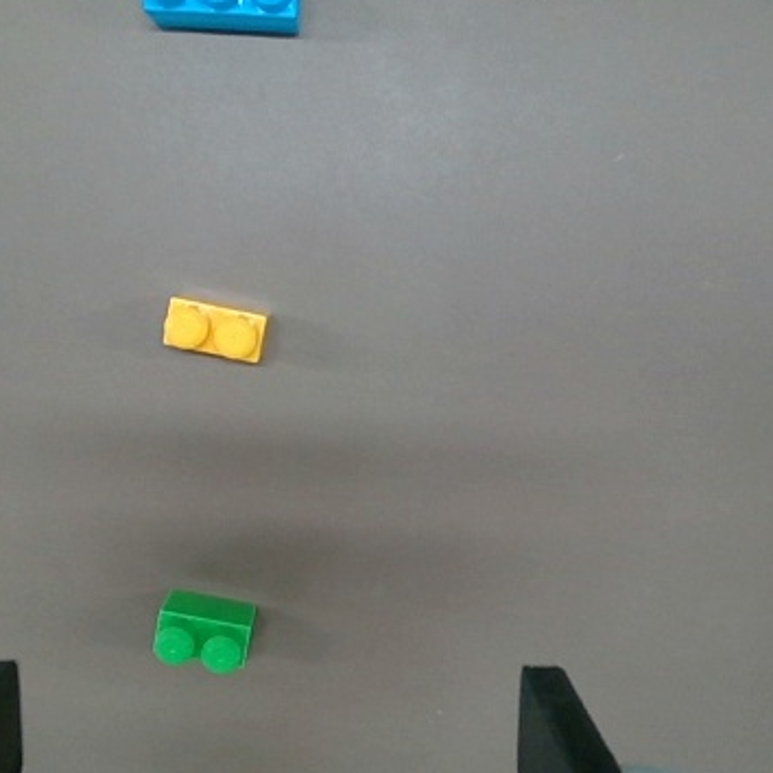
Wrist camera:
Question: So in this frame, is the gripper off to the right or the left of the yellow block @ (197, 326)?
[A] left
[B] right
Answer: [B] right

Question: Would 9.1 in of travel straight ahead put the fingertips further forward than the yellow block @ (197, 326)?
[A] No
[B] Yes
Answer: [A] No

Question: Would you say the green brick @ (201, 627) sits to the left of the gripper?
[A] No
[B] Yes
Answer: [B] Yes

